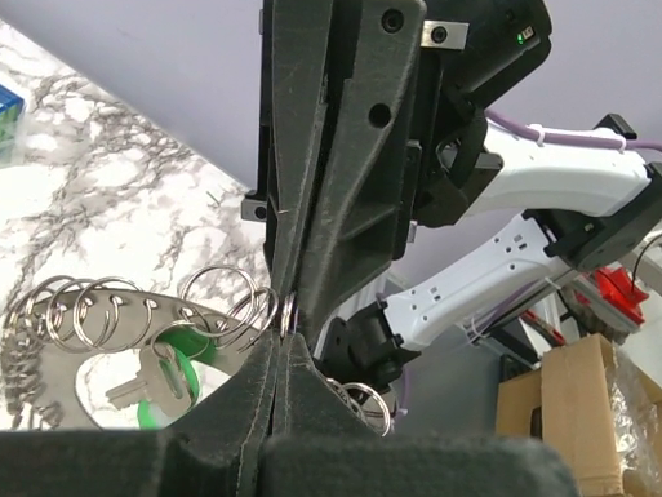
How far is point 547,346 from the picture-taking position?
43.52 inches

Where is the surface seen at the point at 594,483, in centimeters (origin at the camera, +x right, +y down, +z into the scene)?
(30.6, 27.3, 58.3)

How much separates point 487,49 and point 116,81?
72.7 centimetres

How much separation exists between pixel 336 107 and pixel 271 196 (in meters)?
0.041

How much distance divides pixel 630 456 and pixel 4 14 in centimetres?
112.9

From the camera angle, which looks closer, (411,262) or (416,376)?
(416,376)

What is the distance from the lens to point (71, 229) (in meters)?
0.600

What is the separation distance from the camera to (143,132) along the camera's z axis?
782mm

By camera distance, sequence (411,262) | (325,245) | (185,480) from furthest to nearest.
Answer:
(411,262), (325,245), (185,480)

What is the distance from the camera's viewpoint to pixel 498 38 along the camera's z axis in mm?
252

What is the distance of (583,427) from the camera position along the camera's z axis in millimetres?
653

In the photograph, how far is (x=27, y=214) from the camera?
0.576 meters

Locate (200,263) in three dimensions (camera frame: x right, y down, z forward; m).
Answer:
(-0.179, 0.021, 0.686)

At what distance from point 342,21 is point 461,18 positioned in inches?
3.79

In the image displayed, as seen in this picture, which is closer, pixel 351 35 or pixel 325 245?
pixel 325 245

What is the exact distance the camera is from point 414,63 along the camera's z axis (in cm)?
17.8

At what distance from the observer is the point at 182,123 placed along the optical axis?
84.7 centimetres

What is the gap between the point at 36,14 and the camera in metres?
0.789

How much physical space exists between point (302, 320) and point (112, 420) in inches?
16.79

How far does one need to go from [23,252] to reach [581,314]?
60.97 inches

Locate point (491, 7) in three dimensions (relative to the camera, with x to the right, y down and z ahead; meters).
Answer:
(0.075, -0.113, 0.247)

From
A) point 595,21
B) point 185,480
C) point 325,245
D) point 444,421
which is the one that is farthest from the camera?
point 444,421

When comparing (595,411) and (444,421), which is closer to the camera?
(595,411)
